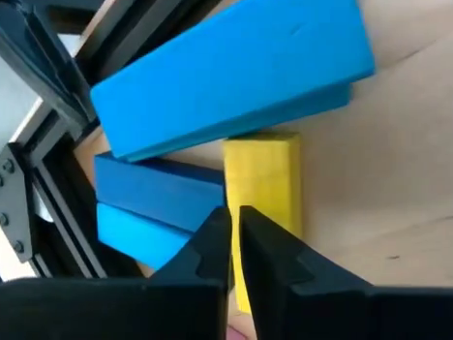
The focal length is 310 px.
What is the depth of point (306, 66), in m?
0.075
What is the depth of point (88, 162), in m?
0.174
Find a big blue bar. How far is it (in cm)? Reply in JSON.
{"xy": [234, 74], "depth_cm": 8.5}
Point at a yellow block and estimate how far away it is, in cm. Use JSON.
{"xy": [265, 180], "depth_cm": 10.6}
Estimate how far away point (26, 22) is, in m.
0.127
